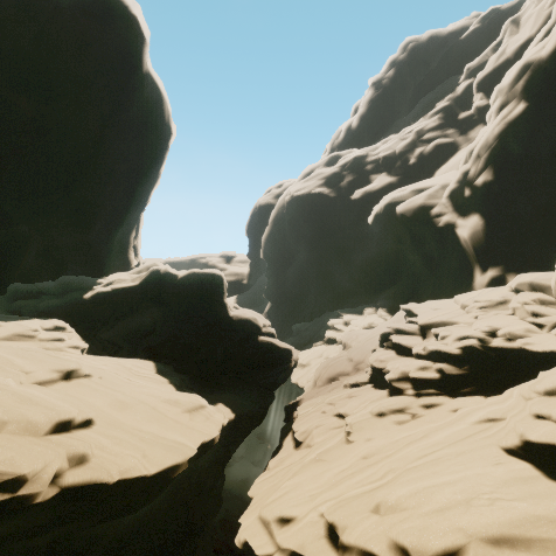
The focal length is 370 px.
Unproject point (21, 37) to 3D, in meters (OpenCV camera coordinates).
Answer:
(-16.97, -15.70, 26.49)

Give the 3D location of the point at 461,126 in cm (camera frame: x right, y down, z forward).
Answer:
(2391, -1932, 5030)

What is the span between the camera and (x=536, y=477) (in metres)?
6.48

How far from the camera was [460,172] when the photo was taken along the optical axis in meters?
34.6

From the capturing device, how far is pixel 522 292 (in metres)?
13.8

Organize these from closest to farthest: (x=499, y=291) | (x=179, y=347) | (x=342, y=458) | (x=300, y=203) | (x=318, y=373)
(x=342, y=458) → (x=499, y=291) → (x=179, y=347) → (x=318, y=373) → (x=300, y=203)

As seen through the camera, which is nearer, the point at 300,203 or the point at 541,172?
the point at 541,172

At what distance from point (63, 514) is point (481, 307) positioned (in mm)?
14726

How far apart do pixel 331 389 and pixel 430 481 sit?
564 inches

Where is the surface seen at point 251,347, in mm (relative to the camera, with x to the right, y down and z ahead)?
(-1249, 3388, 17588)

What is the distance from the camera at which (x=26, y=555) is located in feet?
21.4

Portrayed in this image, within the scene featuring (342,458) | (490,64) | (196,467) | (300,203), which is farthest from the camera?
(300,203)

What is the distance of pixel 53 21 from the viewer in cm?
2647

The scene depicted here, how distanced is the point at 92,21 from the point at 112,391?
1078 inches

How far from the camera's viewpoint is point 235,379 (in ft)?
60.1

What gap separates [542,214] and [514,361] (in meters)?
22.1

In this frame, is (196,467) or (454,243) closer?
(196,467)

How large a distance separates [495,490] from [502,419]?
3.17 metres

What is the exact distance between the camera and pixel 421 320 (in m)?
15.7

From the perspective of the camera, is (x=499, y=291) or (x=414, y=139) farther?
(x=414, y=139)

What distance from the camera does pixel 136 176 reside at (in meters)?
32.9

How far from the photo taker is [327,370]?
23.8 m

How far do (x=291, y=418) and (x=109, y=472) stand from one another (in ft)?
44.9
